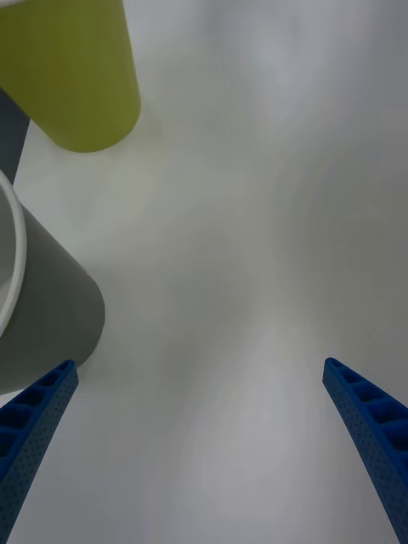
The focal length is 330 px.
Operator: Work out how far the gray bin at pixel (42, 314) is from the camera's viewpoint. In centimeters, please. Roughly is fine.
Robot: ~25 cm
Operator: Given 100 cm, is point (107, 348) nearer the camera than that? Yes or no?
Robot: yes
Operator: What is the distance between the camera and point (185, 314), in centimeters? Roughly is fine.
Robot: ~43 cm
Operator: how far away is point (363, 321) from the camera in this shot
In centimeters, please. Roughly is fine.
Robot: ~42 cm
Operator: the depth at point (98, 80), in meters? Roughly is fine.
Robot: ~0.40 m
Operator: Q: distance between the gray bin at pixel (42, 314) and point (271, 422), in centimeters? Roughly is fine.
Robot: ~29 cm
